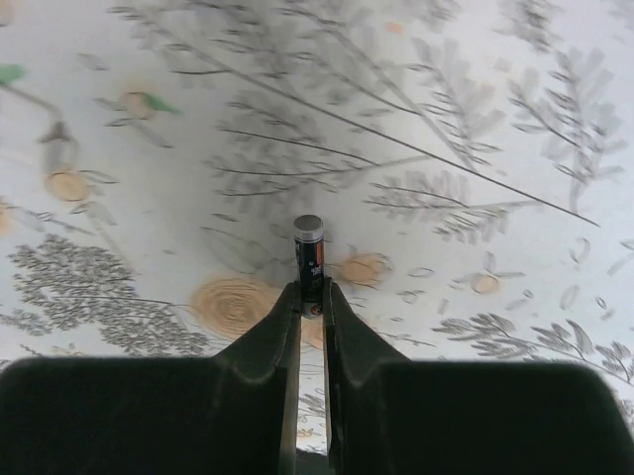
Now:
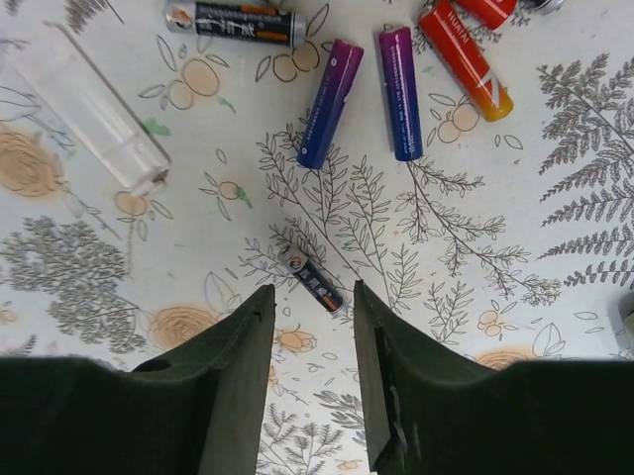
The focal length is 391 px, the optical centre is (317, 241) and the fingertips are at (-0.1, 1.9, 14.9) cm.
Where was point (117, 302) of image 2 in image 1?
[148, 306]
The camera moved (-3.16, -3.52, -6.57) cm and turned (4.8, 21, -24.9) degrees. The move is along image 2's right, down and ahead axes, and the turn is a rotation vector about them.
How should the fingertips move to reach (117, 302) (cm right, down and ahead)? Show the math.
Same point in image 1: (148, 306)
Lens distortion: small
With the camera's turn undone = (148, 306) rotated by (-4.8, -21, 24.9) degrees = (-90, 225)
Disparity in x = -90 − 117 = -207 px
Pixels from centre = -90 − 317 = -407 px
Depth = (focal length × move right − pixels from centre × move ahead) ÷ disparity = (391 × (-3.16) − (-407) × (-6.57)) ÷ (-207) = (-1235.56 − 2673.99) ÷ (-207) = -3909.55 ÷ (-207) = 18.9 cm
Right of the camera = (x − centre x) × depth ÷ focal length = (117 − 317) × 18.9 ÷ 391 = -9.7 cm
Down from the camera = (y − centre y) × depth ÷ focal length = (302 − 241) × 18.9 ÷ 391 = 2.9 cm
From the fingertips = (right, down, depth) − fingertips = (-9.7, 2.9, 18.9) − (-0.1, 1.9, 14.9) = (-9.6, 1.0, 4.0) cm
Between the fingers? no
